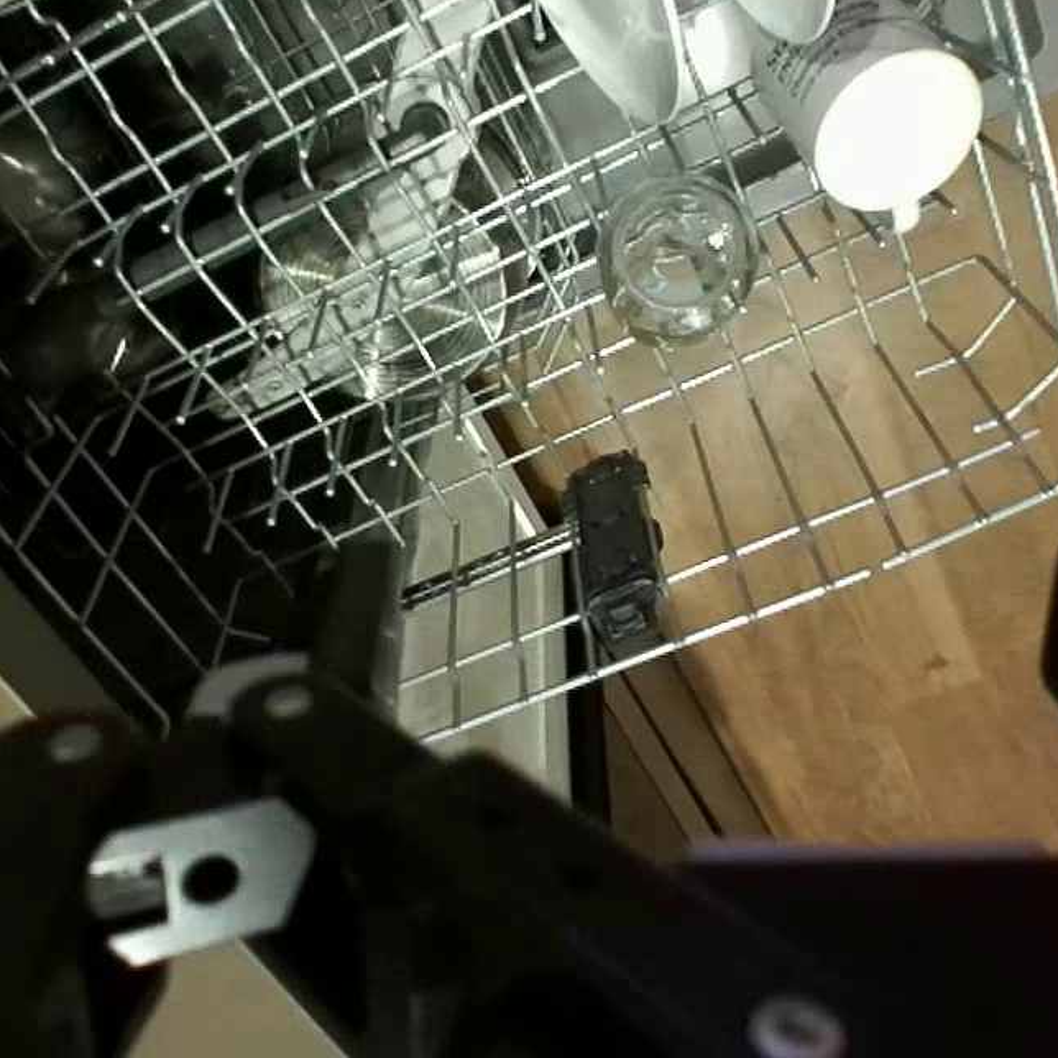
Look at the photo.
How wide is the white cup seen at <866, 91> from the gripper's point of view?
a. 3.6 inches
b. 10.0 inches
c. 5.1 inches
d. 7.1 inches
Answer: a
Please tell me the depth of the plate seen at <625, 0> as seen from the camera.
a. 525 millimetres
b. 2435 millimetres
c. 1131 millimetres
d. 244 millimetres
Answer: a
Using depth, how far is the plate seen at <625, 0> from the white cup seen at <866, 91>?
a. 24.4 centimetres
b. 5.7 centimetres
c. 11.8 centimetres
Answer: c
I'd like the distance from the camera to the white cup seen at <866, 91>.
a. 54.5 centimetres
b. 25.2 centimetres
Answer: a
